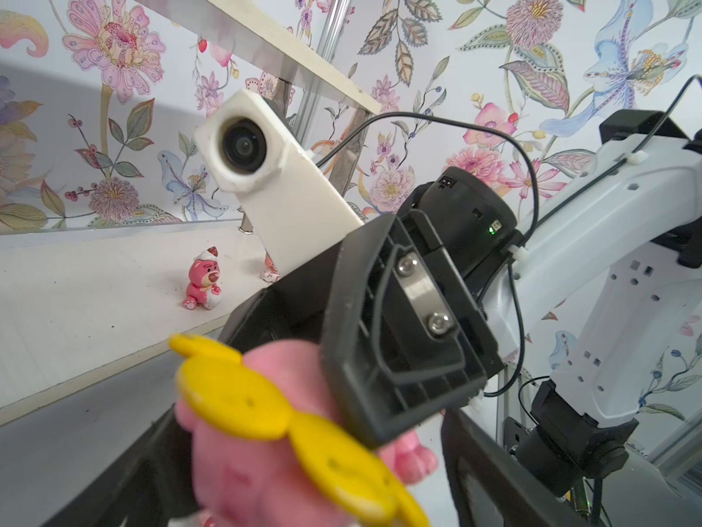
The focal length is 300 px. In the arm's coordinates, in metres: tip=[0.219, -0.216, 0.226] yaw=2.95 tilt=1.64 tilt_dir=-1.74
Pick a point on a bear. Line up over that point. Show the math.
Bear: pixel (203, 284)
Where the gripper would land: (311, 427)
Gap right in the picture: about -0.091 m
Gap up in the picture: about 0.241 m
Picture right, in the arm's axes = (cos(yaw), sin(yaw)) = (cos(2.95), sin(2.95)) = (-0.982, 0.190)
Picture up, in the arm's axes = (-sin(yaw), cos(yaw)) = (-0.190, -0.982)
Move = gap right * picture right + gap up * picture up = -0.091 * (-0.982, 0.190) + 0.241 * (-0.190, -0.982) = (0.044, -0.254) m
New position = tip + move = (0.219, -0.216) + (0.044, -0.254) = (0.263, -0.470) m
Distance to move = sqrt(0.044^2 + (-0.254)^2) = 0.258 m
Lined up to begin with (within 0.02 m)? 0.258 >= 0.02, so no
